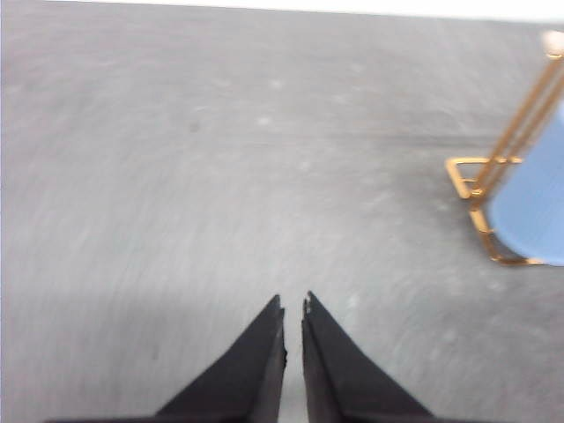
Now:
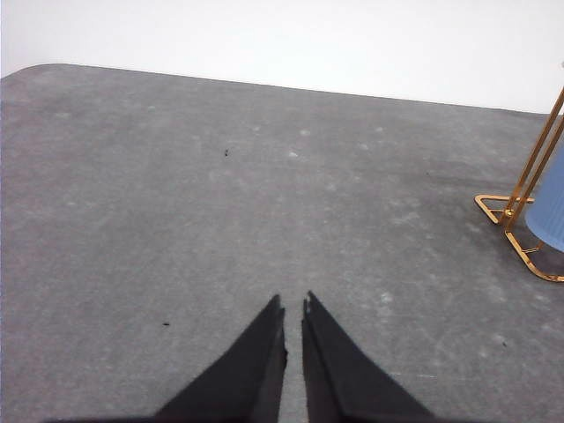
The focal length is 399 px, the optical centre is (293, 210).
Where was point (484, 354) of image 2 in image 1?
[434, 355]
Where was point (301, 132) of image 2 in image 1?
[272, 84]
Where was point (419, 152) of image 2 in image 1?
[397, 100]
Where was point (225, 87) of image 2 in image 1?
[185, 18]
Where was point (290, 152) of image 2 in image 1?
[261, 119]
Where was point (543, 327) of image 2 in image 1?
[491, 320]
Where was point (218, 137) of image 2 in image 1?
[183, 103]
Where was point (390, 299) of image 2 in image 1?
[357, 303]
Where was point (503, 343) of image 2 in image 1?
[453, 341]
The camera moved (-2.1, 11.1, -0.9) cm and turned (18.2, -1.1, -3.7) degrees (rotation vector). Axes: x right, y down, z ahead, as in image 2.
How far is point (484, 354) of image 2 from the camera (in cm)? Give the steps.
Match in image 1: (434, 355)
Lens distortion: small
Without the rotation = (434, 355) rotated by (-18.2, 1.1, 3.7) degrees = (456, 538)
Shift in y = 538 − 354 = 184 px
Pixels from centre = 538 − 210 = 328 px
Depth = (focal length × move down − pixels from centre × move ahead) / shift = (399 × 11.1 − 328 × (-0.9)) / 184 = (4428.9 − (-295.2)) / 184 = 4724.1 / 184 = 25.7 cm
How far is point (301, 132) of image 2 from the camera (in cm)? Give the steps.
Match in image 1: (272, 84)
Lens distortion: small
Without the rotation = (272, 84) rotated by (-18.2, 1.1, 3.7) degrees = (284, 214)
Shift in y = 214 − 132 = 82 px
Pixels from centre = 214 − 210 = 4 px
Depth = (focal length × move down − pixels from centre × move ahead) / shift = (399 × 11.1 − 4 × (-0.9)) / 82 = (4428.9 − (-3.6)) / 82 = 4432.5 / 82 = 54.1 cm
